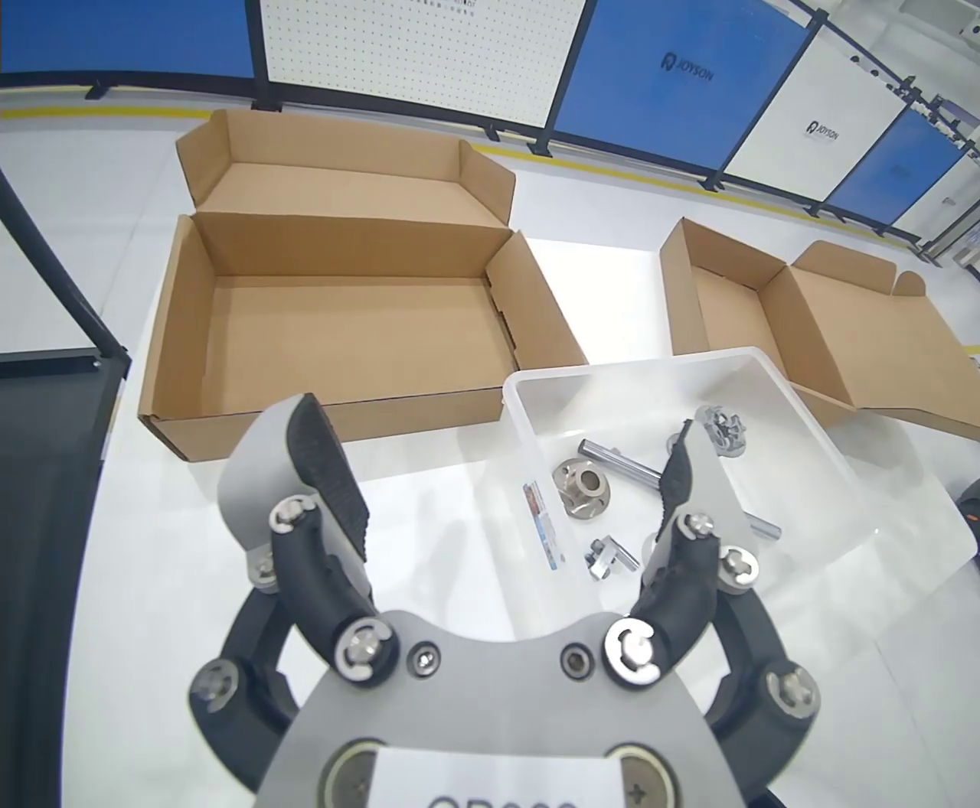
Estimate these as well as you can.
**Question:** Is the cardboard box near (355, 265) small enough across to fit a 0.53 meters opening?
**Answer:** Yes

